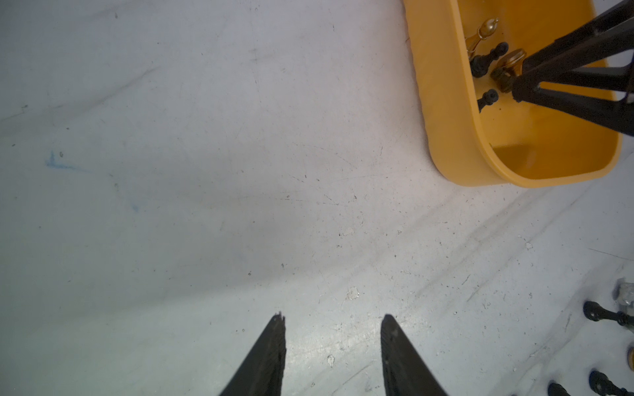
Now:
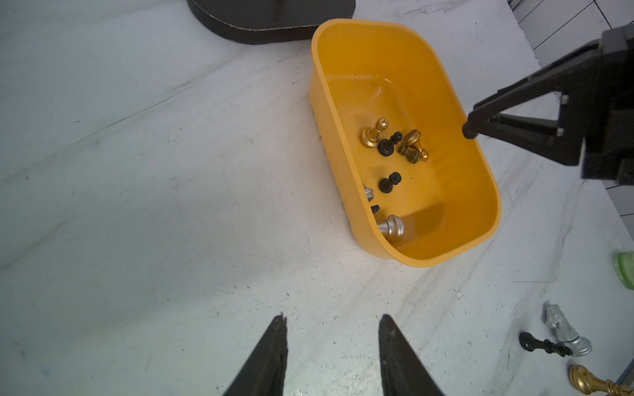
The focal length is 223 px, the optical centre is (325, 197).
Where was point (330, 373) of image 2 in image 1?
[387, 282]
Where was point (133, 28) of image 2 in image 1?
out of view
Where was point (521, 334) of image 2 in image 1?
[587, 302]
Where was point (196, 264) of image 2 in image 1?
[269, 144]
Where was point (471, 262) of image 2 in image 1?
[548, 216]
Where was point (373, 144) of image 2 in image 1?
[468, 57]
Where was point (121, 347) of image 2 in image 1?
[198, 203]
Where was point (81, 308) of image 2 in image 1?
[165, 157]
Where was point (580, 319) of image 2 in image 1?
out of view
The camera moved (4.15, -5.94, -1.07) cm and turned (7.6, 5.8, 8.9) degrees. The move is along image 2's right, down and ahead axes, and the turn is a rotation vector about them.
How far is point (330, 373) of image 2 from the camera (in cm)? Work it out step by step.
Match in image 1: (387, 282)
Lens distortion: small, but non-square pixels can throw off triangulation
Estimated depth ≈ 19.5 cm
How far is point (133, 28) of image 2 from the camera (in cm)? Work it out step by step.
Match in image 1: out of view, so can't triangulate
Estimated depth ≈ 21.8 cm
